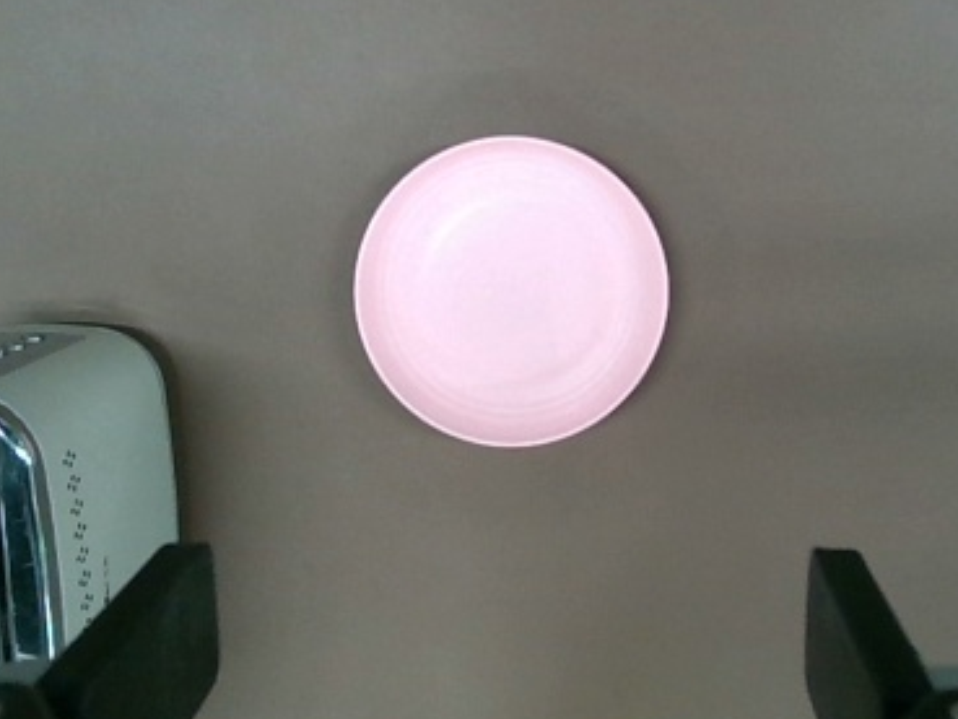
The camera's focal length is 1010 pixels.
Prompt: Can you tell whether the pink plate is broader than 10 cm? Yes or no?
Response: Yes.

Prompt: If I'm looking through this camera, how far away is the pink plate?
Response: 66.0 cm or so.

